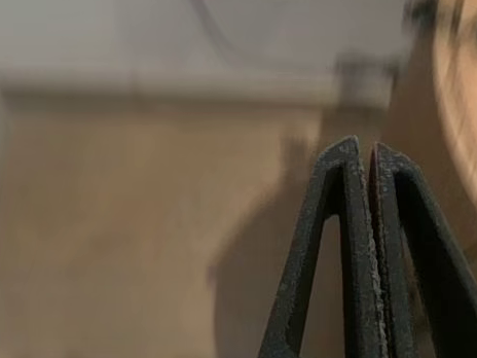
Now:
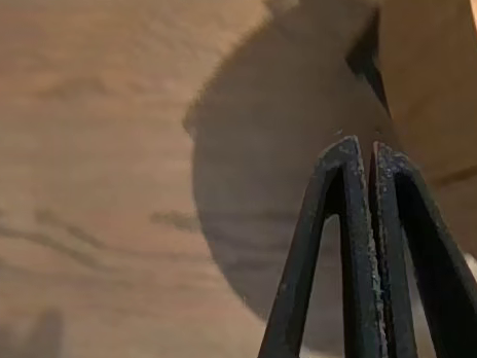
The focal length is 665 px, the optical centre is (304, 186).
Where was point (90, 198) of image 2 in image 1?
[118, 342]
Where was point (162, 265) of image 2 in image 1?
out of view
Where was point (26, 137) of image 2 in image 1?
[62, 286]
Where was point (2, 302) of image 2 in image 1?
out of view
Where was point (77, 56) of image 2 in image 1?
[112, 213]
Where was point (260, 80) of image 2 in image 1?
[276, 233]
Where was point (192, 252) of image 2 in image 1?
out of view
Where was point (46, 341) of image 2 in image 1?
out of view
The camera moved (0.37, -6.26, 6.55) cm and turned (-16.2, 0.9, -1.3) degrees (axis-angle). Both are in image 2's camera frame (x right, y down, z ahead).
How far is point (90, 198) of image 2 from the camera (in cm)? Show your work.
In image 1: (118, 342)
Lens distortion: small
Without the rotation = (118, 342) rotated by (16.2, -0.9, 1.3) degrees = (110, 147)
Parallax in y = 147 - 198 = -51 px
Pixels from centre = 147 - 186 = -39 px
Depth = (focal length · move down - pixels from centre · move ahead) / parallax = (665 · (-6.26) - (-39) · 6.55) / (-51) = (-4162.9 - (-255.45)) / (-51) = -3907.45 / (-51) = 76.6 cm
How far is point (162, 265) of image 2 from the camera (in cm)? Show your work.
In image 1: out of view, so can't triangulate
Depth ≈ 78.3 cm
